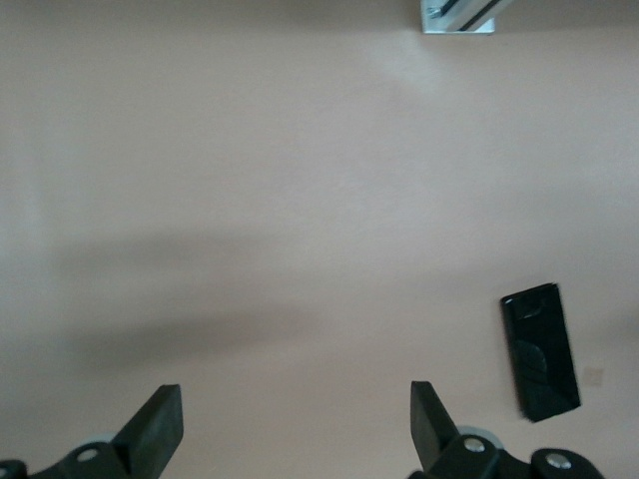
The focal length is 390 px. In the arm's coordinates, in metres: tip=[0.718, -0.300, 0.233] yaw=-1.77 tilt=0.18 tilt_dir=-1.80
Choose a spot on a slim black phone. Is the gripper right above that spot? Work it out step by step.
Slim black phone: pixel (533, 311)
Going straight down, the gripper lands at: (272, 283)
Offset right in the image ≈ 0.302 m
Offset up in the image ≈ -0.048 m
Image right, in the arm's axes = (cos(yaw), sin(yaw)) = (cos(-1.77), sin(-1.77)) = (-0.198, -0.980)
Image up, in the arm's axes = (-sin(yaw), cos(yaw)) = (0.980, -0.198)
Move = offset right × image right + offset up × image up = 0.302 × (-0.198, -0.980) + (-0.048) × (0.980, -0.198) = (-0.107, -0.286) m
Target = tip + move = (0.718, -0.300) + (-0.107, -0.286) = (0.611, -0.586) m
Length of the move = √((-0.107)² + (-0.286)²) = 0.305 m
Lined up (within 0.02 m)? 0.305 ≥ 0.02, so no
